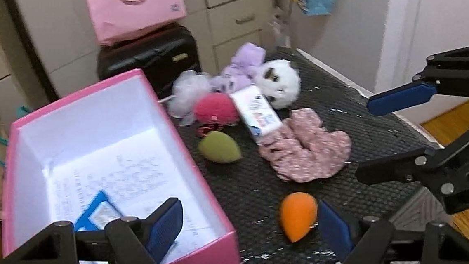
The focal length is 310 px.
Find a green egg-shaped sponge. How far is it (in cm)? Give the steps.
Location: (218, 147)
Edge pixels: (206, 135), (232, 162)
Apparent span = √((232 − 206)² + (162 − 135)²) = 37 px
True span ≈ 4.9 cm
Depth = focal length × true span ÷ apparent span = 310 × 4.9 ÷ 37 = 41.1 cm
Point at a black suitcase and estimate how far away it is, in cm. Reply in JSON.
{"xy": [166, 53], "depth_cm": 97.8}
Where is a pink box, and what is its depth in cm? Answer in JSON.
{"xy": [109, 136], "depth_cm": 43.3}
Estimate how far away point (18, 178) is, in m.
0.293
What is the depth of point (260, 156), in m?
0.419
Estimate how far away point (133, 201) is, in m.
0.370
